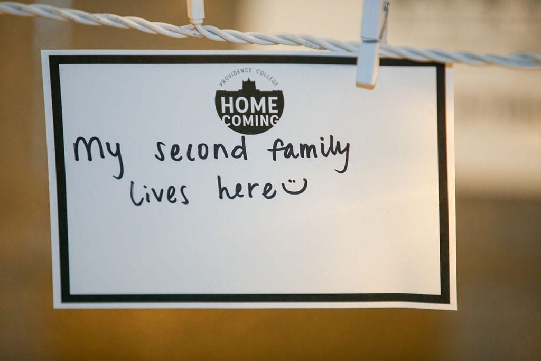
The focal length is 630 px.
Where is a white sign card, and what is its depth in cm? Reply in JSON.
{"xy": [250, 180], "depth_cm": 27.5}
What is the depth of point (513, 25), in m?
0.282
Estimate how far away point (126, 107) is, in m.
0.271
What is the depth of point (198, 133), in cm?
27.3
